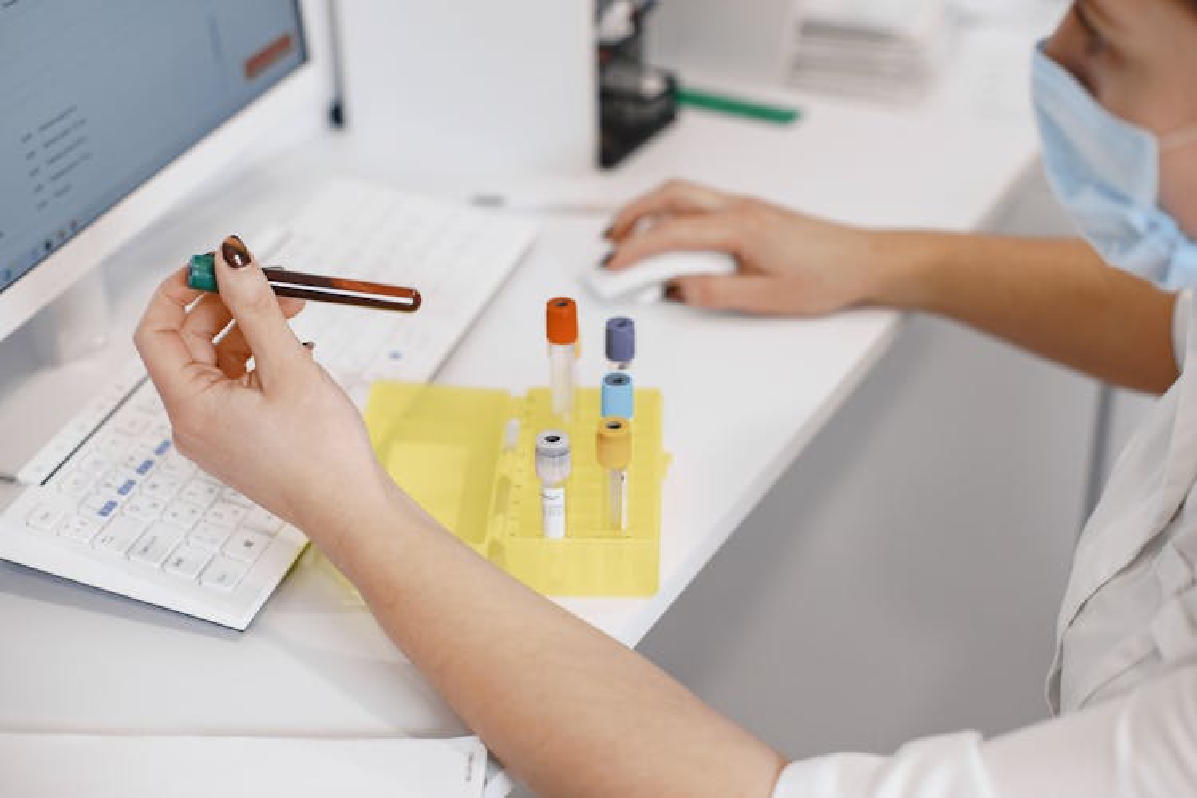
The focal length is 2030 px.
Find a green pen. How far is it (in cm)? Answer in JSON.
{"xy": [736, 106], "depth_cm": 168.3}
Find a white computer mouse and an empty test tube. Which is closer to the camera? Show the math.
White computer mouse: at (656, 275), depth ≈ 137.6 cm
Empty test tube: at (562, 353), depth ≈ 123.8 cm
Comparison: 123.8 < 137.6
Closer to the camera: empty test tube
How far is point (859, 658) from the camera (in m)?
1.790
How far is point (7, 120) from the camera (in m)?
1.187
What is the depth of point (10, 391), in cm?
129.2
